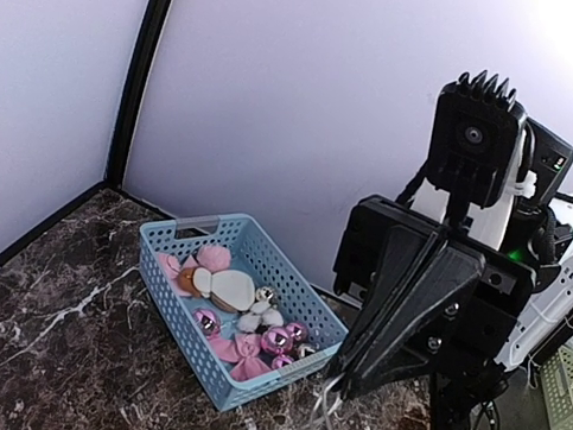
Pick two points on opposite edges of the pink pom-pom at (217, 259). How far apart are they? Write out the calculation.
Real size ≈ 5.7 cm
Endpoints: (196, 259), (230, 259)
Size in the image = 230 − 196 = 34 px
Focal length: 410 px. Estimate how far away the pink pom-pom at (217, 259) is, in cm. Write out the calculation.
Depth = focal length × real size ÷ size in the image = 410 × 5.7 ÷ 34 = 68.7 cm
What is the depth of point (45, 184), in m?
0.562
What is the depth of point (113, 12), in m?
0.510
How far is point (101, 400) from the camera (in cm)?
41.2
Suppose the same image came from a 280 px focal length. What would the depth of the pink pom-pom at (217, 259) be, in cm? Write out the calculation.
Depth = focal length × real size ÷ size in the image = 280 × 5.7 ÷ 34 = 46.9 cm
